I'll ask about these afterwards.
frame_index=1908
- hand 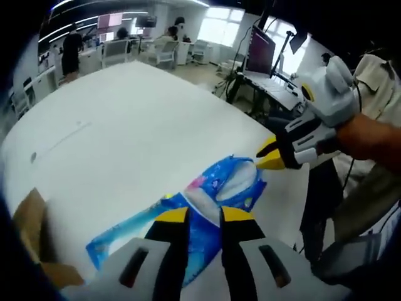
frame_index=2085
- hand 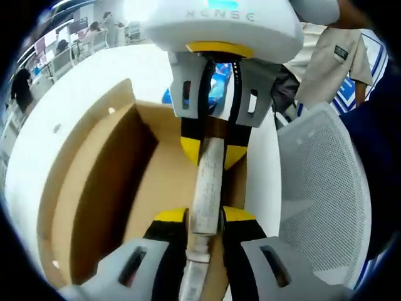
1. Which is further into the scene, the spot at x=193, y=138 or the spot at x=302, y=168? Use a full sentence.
Comparing how far the spot at x=193, y=138 and the spot at x=302, y=168 are from the camera, the farther is the spot at x=302, y=168.
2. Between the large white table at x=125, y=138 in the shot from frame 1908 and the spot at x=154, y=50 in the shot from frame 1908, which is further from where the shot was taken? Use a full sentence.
Between the spot at x=154, y=50 in the shot from frame 1908 and the large white table at x=125, y=138 in the shot from frame 1908, the one lying at greater depth is the spot at x=154, y=50 in the shot from frame 1908.
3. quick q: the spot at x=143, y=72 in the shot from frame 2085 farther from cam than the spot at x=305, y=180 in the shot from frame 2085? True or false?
true
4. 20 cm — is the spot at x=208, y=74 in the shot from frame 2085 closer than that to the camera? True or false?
true
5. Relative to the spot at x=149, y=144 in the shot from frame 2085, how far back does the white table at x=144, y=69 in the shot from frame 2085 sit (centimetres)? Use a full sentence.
The additional distance from the camera to the white table at x=144, y=69 in the shot from frame 2085, beyond the spot at x=149, y=144 in the shot from frame 2085, is 15.4 cm.
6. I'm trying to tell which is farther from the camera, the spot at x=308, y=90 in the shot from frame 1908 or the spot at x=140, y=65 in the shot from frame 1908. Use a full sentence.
From the camera's viewpoint, the farther of the spot at x=308, y=90 in the shot from frame 1908 and the spot at x=140, y=65 in the shot from frame 1908 is the spot at x=140, y=65 in the shot from frame 1908.
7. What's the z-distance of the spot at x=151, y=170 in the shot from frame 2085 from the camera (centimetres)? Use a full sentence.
Relative to the camera, the spot at x=151, y=170 in the shot from frame 2085 sits at a depth of 19.6 cm.
